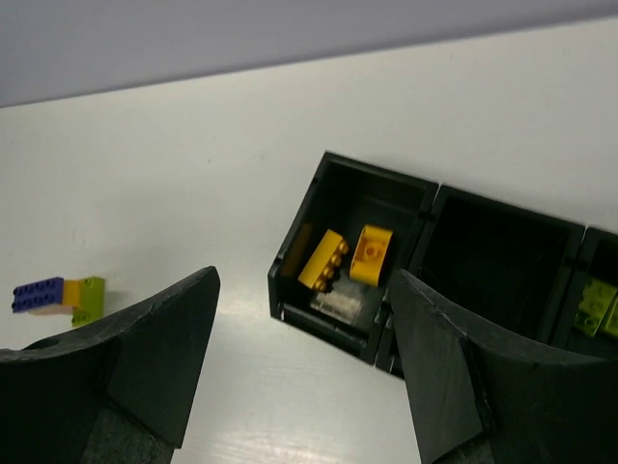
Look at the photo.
What distance lies between the blue-purple brick and the tips of the gripper? Answer: Approximately 426 mm.
